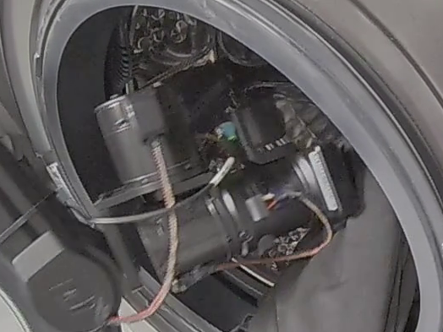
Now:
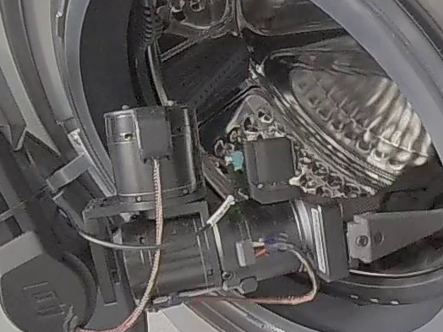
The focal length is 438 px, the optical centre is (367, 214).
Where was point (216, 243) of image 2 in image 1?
moved
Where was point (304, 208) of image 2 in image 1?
moved
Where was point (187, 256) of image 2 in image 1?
moved
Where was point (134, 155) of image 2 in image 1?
moved
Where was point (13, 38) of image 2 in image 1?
out of view
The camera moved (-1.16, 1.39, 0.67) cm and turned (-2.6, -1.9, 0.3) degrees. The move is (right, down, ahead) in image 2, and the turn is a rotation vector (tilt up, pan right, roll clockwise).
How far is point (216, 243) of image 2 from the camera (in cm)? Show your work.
In image 1: it moved, so can't triangulate
Estimated depth ≈ 25.4 cm
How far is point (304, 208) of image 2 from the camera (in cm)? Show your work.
In image 1: it moved, so can't triangulate
Estimated depth ≈ 27.3 cm
